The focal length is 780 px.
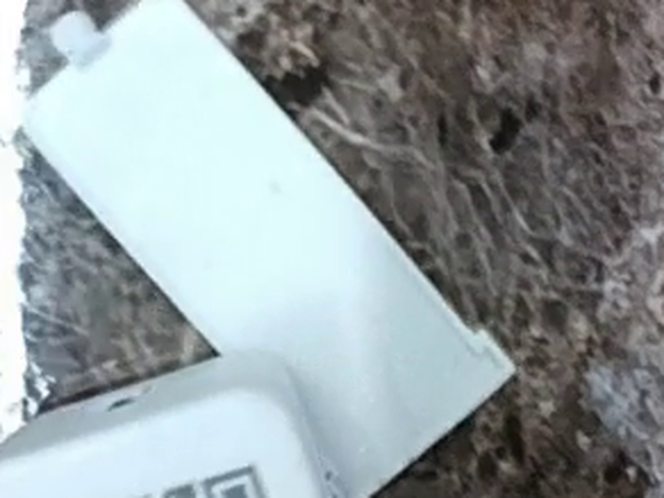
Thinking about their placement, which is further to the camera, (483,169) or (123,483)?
(483,169)

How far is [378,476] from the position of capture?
92mm

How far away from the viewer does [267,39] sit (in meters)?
0.089

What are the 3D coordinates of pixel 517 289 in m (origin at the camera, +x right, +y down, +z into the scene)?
(0.023, 0.005, 0.094)

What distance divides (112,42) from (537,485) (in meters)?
0.076

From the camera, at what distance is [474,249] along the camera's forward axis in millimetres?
93

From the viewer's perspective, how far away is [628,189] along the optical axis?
9.5 cm

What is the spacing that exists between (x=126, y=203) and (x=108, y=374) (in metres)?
0.020

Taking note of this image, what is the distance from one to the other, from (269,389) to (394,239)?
2.9cm

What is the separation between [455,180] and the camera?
0.092 metres

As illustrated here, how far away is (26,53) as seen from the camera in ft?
0.280

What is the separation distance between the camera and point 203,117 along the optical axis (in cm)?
8.8

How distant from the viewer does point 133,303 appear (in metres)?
0.089

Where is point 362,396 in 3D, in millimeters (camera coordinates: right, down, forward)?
(4, 18, 92)

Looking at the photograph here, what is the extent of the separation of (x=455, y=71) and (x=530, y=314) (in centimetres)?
3.1

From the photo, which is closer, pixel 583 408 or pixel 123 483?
pixel 123 483

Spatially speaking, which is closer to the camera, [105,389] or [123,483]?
[123,483]

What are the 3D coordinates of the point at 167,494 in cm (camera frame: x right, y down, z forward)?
(-1.5, 2.3, 6.8)

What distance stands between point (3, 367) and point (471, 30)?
7.0 centimetres

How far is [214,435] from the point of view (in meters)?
0.068

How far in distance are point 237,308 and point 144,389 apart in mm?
15
